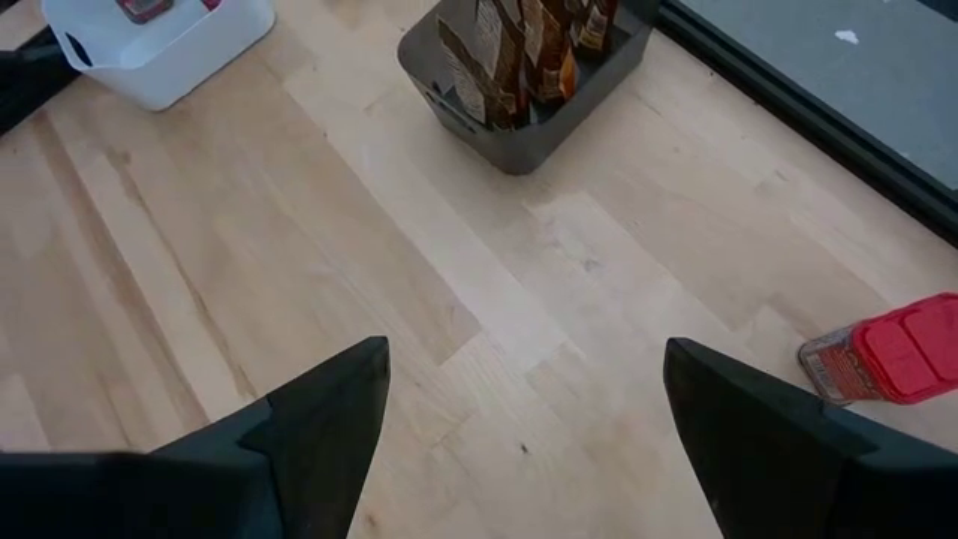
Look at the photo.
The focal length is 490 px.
Which way, up or down in the image, would the dark bin located at (517, 150) have to slide to end up at the red-lidded container located at (883, 360)?
Down
Someone wants to drag the red-lidded container located at (883, 360) to the dark bin located at (517, 150). Do they drag it right or left in the picture?
Left
